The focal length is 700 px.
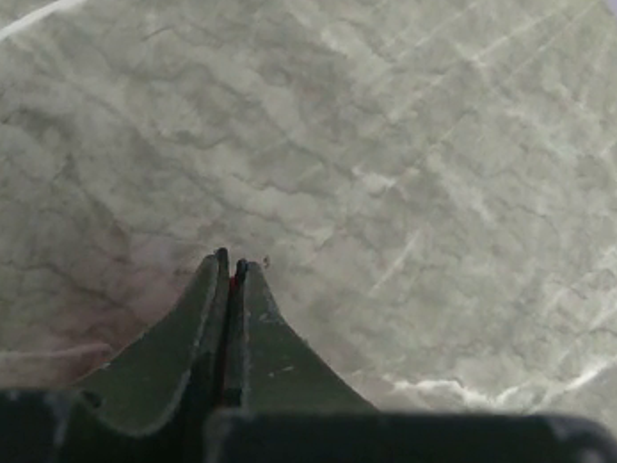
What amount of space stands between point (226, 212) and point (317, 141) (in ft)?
0.121

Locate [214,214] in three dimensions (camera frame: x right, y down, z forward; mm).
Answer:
(-27, -5, 200)

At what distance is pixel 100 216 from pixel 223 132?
4.2 cm

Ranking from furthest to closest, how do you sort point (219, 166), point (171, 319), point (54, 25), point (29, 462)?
point (219, 166), point (54, 25), point (171, 319), point (29, 462)

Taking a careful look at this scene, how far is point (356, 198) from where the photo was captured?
0.226 metres

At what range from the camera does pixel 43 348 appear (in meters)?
0.180

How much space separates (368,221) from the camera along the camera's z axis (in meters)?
0.230

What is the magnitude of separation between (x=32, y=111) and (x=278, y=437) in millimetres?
158

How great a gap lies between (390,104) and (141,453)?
0.194 metres

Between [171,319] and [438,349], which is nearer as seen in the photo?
[171,319]

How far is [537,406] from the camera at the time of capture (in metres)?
0.288

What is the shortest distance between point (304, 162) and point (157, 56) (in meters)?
0.056

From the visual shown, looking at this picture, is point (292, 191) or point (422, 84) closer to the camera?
point (292, 191)

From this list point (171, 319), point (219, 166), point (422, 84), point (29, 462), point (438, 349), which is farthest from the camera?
point (438, 349)

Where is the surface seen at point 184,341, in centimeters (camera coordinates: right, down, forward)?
(-1.7, 1.5, 9.7)

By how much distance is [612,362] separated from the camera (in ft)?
1.017

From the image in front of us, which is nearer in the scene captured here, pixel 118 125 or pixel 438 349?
pixel 118 125

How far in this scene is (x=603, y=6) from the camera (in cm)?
27.5

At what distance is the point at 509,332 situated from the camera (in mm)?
273

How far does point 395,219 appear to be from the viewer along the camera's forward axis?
0.773 ft

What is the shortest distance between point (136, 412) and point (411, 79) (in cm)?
18.1

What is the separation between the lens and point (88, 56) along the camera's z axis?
175 mm

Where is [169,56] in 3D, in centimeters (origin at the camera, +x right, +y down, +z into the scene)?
(-3.8, -4.8, 18.6)
